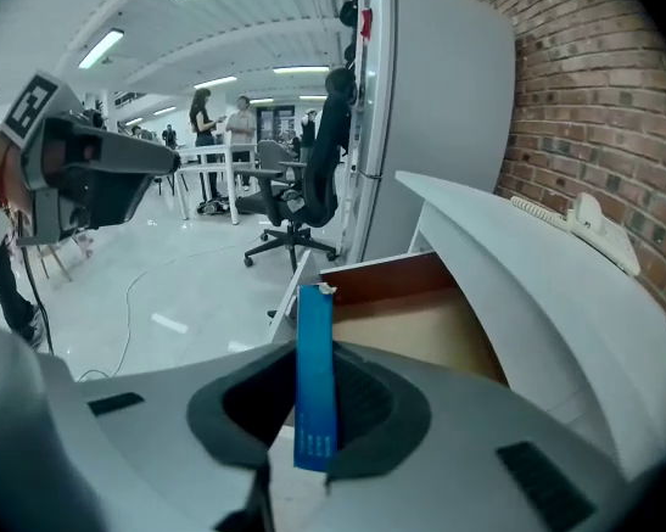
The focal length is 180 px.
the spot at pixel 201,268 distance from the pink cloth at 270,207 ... Can't see any pink cloth.
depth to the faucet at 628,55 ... Not in view.
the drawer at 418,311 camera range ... 34 cm.
